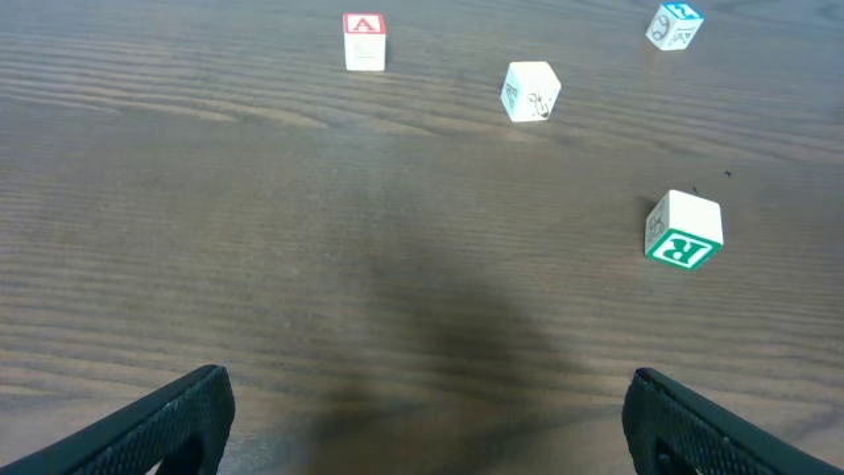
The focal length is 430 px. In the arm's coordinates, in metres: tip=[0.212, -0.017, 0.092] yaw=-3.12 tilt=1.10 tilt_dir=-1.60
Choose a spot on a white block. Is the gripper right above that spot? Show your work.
White block: at (364, 27)
Spot straight below the gripper: (396, 465)
Gap right in the picture ≈ -0.038 m
Gap up in the picture ≈ 0.281 m
Picture right, in the arm's axes = (cos(yaw), sin(yaw)) = (cos(-3.12), sin(-3.12)) = (-1.000, -0.022)
Picture up, in the arm's axes = (-sin(yaw), cos(yaw)) = (0.022, -1.000)
Move = gap right · picture right + gap up · picture up = -0.038 · (-1.000, -0.022) + 0.281 · (0.022, -1.000) = (0.044, -0.280) m
Goal = tip + move = (0.212, -0.017) + (0.044, -0.280) = (0.256, -0.297) m
Distance to move = √(0.044² + (-0.280)²) = 0.283 m
Lined up (within 0.02 m)? 0.283 ≥ 0.02, so no
